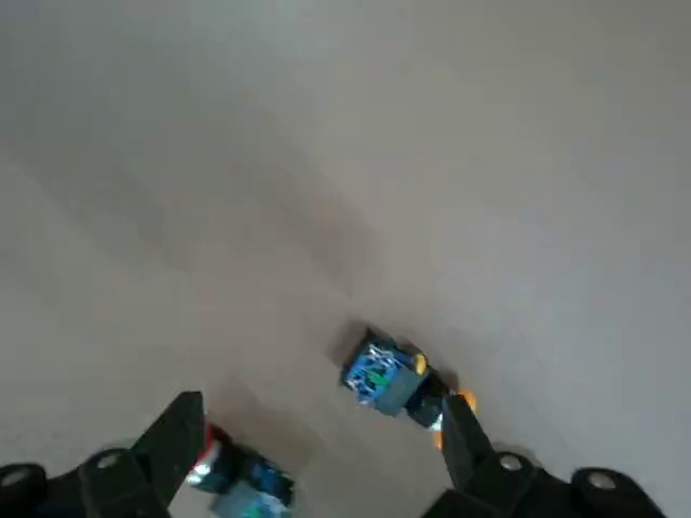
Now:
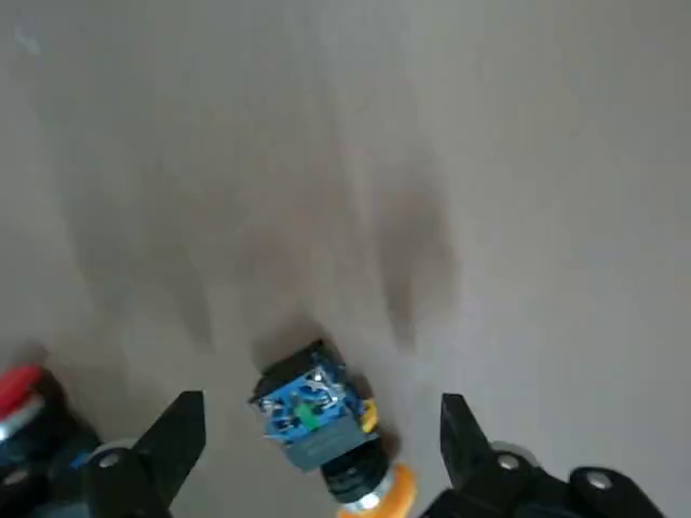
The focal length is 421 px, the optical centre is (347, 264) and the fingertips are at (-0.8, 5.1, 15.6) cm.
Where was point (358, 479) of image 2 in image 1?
[430, 407]
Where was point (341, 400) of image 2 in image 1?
[394, 359]
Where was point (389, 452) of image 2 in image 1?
[450, 384]
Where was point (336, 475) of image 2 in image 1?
[414, 411]
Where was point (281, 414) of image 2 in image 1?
[362, 385]
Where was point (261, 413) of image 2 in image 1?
[350, 390]
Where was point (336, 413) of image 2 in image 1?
[395, 369]
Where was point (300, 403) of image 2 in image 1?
[370, 372]
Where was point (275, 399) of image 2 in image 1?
[353, 377]
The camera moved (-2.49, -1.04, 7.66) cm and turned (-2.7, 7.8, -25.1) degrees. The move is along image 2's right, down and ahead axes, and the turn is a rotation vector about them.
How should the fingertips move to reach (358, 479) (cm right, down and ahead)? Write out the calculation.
Match in image 1: (430, 407)
Lens distortion: small
With the camera's turn undone = (430, 407) rotated by (2.7, -7.8, 25.1) degrees = (310, 394)
Parallax in y = 394 - 479 = -85 px
Pixels from centre = 394 - 264 = 130 px
Depth = (focal length * move down - pixels from centre * move ahead) / parallax = (421 * (-1.04) - 130 * 7.66) / (-85) = (-437.84 - 995.8) / (-85) = -1433.64 / (-85) = 16.9 cm
Right of the camera = (x - centre x) * depth / focal length = (358 - 347) * 16.9 / 421 = 0.4 cm
Down from the camera = (y - centre y) * depth / focal length = (479 - 264) * 16.9 / 421 = 8.6 cm
From the fingertips = (right, down, depth) - fingertips = (0.4, 8.6, 16.9) - (-0.8, 5.1, 15.6) = (1.2, 3.5, 1.3) cm
Would the fingertips close on that exact spot? no
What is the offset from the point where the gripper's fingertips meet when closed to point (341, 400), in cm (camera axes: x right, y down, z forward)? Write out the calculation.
Match in image 1: (394, 359)
Lens distortion: small
With the camera's turn undone = (394, 359) rotated by (2.7, -7.8, 25.1) degrees = (298, 338)
Parallax in y = 338 - 400 = -62 px
Pixels from centre = 338 - 264 = 74 px
Depth = (focal length * move down - pixels from centre * move ahead) / parallax = (421 * (-1.04) - 74 * 7.66) / (-62) = (-437.84 - 566.84) / (-62) = -1004.68 / (-62) = 16.2 cm
Right of the camera = (x - centre x) * depth / focal length = (341 - 347) * 16.2 / 421 = -0.2 cm
Down from the camera = (y - centre y) * depth / focal length = (400 - 264) * 16.2 / 421 = 5.2 cm
From the fingertips = (right, down, depth) - fingertips = (-0.2, 5.2, 16.2) - (-0.8, 5.1, 15.6) = (0.6, 0.1, 0.6) cm
Would the fingertips close on that exact spot? yes
